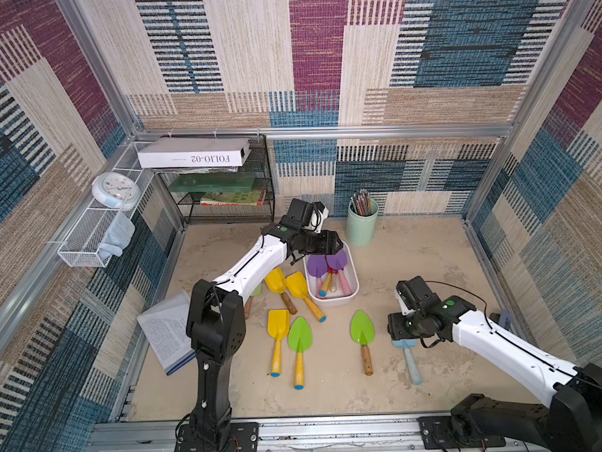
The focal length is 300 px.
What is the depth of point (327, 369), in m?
0.860
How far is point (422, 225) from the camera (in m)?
1.215
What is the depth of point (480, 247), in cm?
119.5
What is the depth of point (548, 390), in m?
0.434
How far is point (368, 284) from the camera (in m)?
1.047
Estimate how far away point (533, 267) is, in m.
0.920
